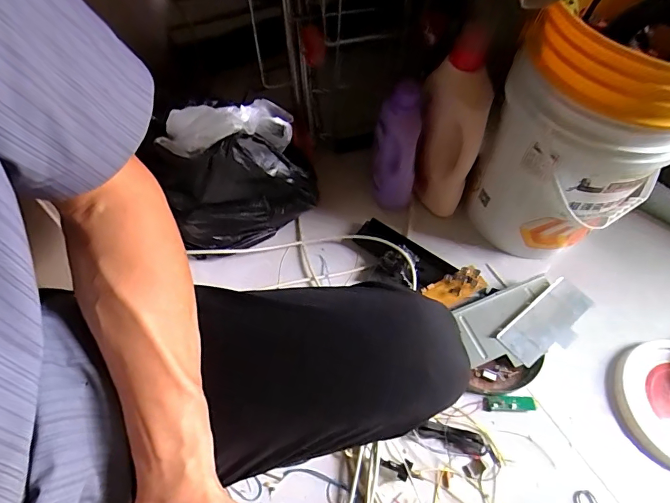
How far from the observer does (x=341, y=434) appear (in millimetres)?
356

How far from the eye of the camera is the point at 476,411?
2.362 ft

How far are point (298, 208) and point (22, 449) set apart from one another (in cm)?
65.5

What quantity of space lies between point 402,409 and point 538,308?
54.5 centimetres

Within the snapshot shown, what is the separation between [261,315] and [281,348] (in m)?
0.034

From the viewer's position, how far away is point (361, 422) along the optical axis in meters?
0.354

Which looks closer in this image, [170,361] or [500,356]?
[170,361]

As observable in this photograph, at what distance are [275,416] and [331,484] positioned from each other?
1.227ft

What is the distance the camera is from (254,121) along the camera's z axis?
645 millimetres

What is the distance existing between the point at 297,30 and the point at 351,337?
2.131 feet

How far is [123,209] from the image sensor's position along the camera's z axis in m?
0.319

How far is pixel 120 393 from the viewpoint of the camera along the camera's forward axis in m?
0.324

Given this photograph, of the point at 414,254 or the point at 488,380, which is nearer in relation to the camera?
the point at 488,380

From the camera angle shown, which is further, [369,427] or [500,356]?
[500,356]

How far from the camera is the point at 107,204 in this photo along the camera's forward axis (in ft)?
1.035

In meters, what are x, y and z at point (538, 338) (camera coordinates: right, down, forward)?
(0.368, 0.157, 0.761)

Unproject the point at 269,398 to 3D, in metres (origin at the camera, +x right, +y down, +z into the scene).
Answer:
(-0.057, 0.127, 0.365)

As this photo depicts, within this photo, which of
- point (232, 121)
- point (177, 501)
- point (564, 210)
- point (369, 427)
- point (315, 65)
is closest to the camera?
point (177, 501)

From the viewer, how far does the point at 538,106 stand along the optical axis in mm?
631

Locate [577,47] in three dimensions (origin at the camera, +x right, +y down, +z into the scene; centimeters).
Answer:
(29.7, -25.0, 51.7)

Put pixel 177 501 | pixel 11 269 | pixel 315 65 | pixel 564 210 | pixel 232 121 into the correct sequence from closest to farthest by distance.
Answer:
pixel 11 269 < pixel 177 501 < pixel 232 121 < pixel 564 210 < pixel 315 65

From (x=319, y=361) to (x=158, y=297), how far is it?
0.465ft

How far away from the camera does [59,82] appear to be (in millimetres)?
225
